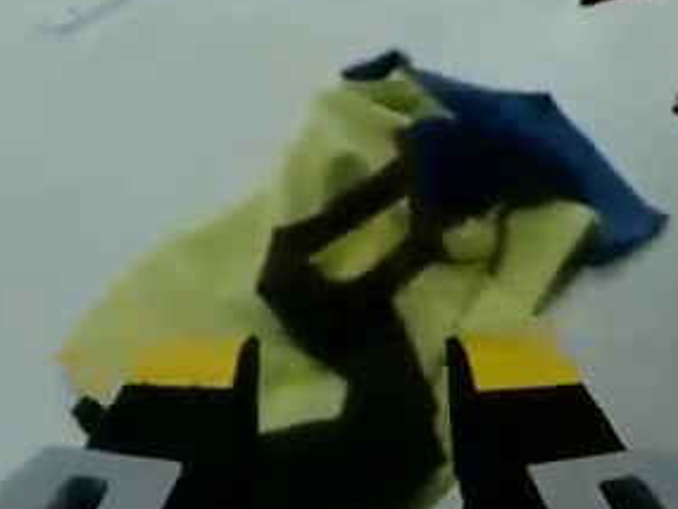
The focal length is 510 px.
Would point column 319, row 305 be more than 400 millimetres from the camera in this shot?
no
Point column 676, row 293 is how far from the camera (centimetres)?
Maybe 23.6 centimetres.
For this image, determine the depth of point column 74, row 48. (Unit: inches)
About 14.7 inches.
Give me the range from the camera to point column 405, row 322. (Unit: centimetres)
23.5 centimetres, roughly.
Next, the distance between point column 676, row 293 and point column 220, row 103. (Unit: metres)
It comes to 0.312 metres.
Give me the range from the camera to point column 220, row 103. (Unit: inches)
12.9 inches from the camera.
